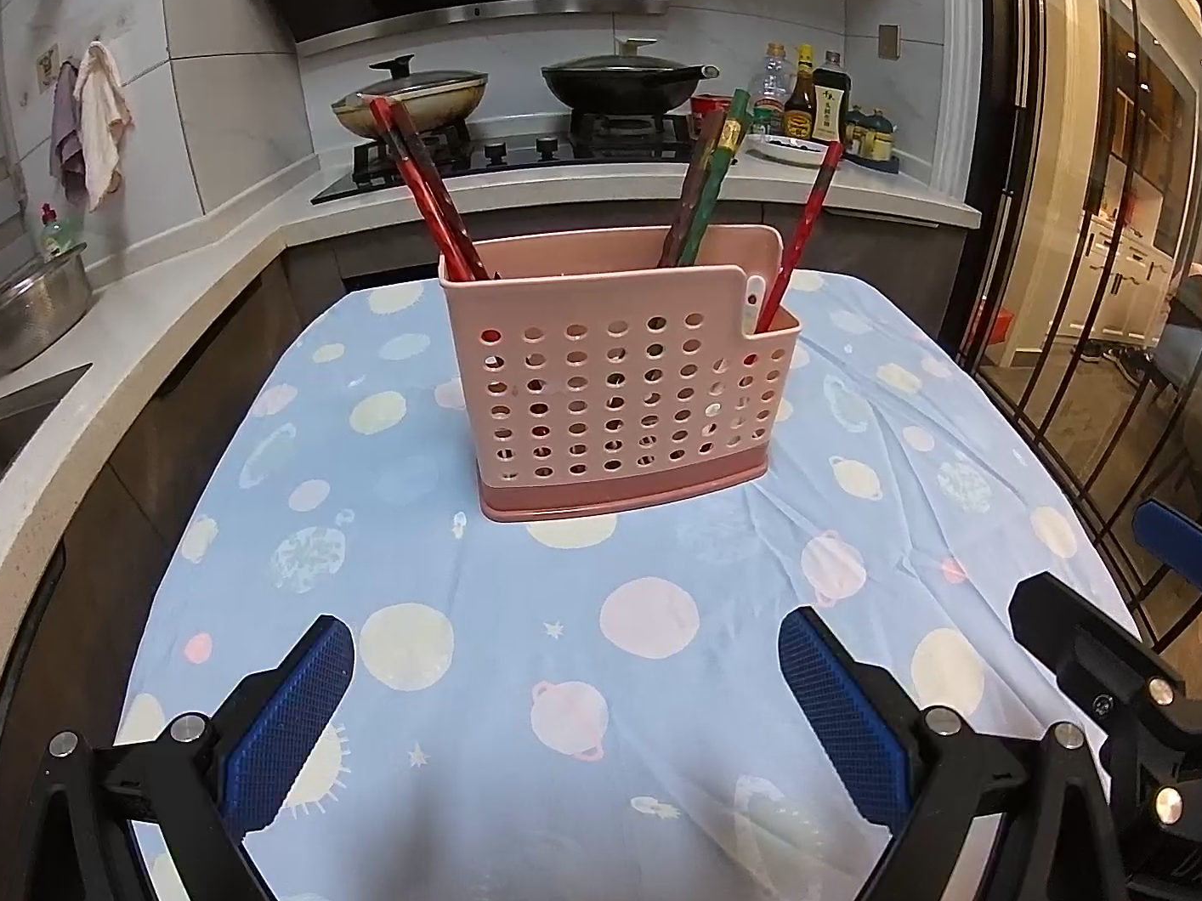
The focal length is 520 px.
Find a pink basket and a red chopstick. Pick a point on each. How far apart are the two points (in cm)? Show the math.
Pink basket: pixel (614, 382), depth ≈ 25.1 cm
Red chopstick: pixel (794, 252), depth ≈ 26.5 cm
Difference across the image ≈ 13.7 cm
Depth difference = 26.5 − 25.1 = 1.4 cm
Distance = √(difference across the image² + depth difference²) = √(13.7² + 1.4²) = 13.8 cm
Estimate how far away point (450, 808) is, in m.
0.18
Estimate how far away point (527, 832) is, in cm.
17.5
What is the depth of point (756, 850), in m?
0.16
